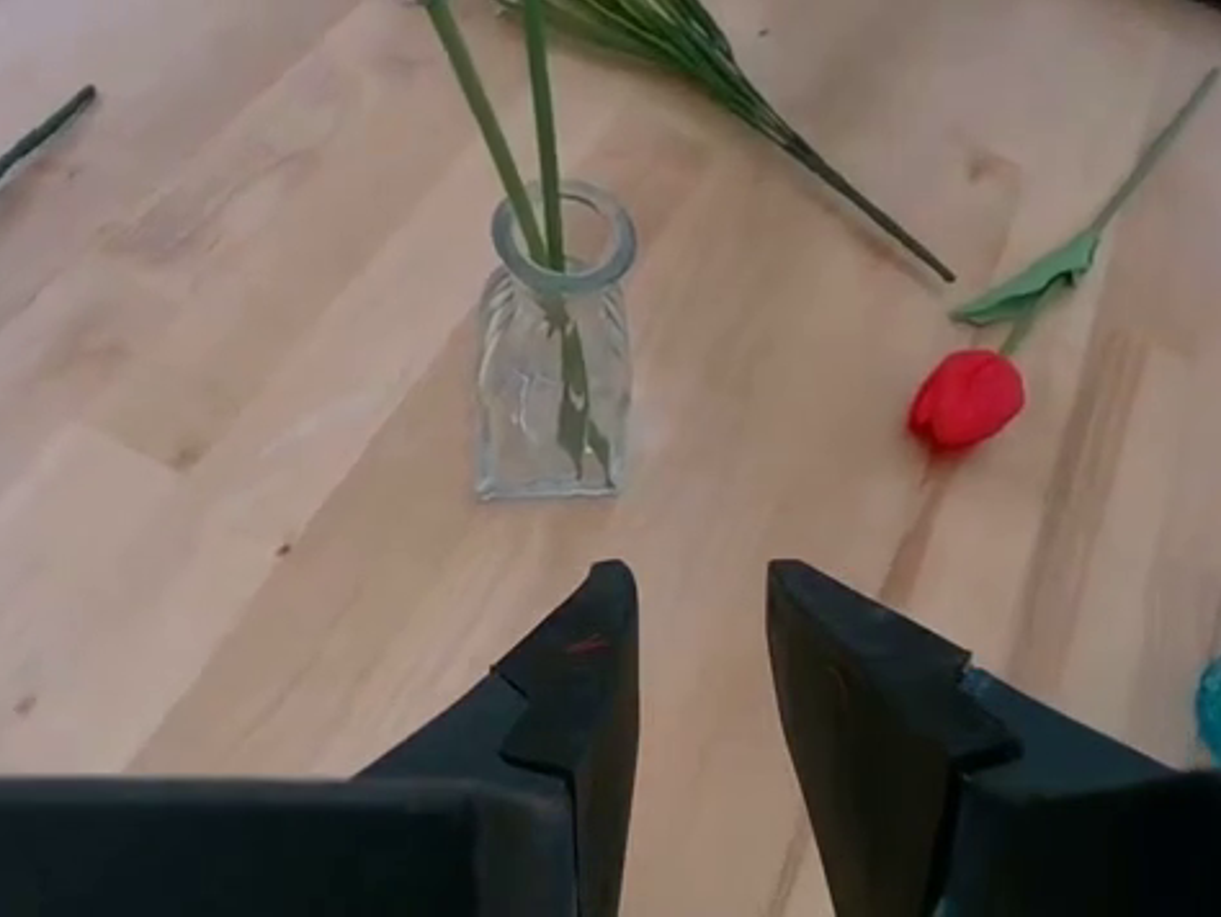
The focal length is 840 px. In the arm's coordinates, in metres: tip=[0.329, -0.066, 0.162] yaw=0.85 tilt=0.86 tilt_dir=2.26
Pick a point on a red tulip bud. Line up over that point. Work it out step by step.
Red tulip bud: at (969, 397)
Spot straight below the gripper: (553, 783)
Error right in the picture ≈ 0.149 m
Error up in the picture ≈ 0.135 m
Picture right, in the arm's axes = (cos(yaw), sin(yaw)) = (cos(0.85), sin(0.85)) = (0.660, 0.751)
Picture up, in the arm's axes = (-sin(yaw), cos(yaw)) = (-0.751, 0.660)
Move = error right · picture right + error up · picture up = 0.149 · (0.660, 0.751) + 0.135 · (-0.751, 0.660) = (-0.003, 0.201) m
New position = tip + move = (0.329, -0.066) + (-0.003, 0.201) = (0.326, 0.135) m
Length of the move = √((-0.003)² + 0.201²) = 0.201 m
Lined up before the move (within 0.02 m)? 0.201 ≥ 0.02, so no
